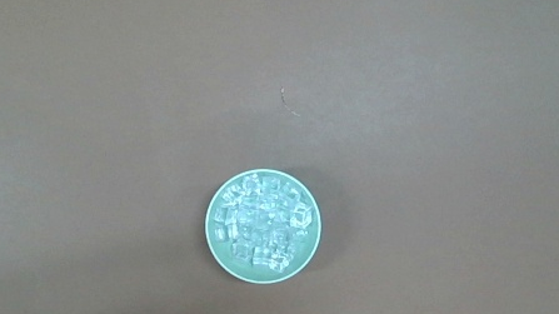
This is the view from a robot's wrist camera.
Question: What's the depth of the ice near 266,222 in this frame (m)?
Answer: about 0.584m

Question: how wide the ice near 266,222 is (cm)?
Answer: about 11.2cm

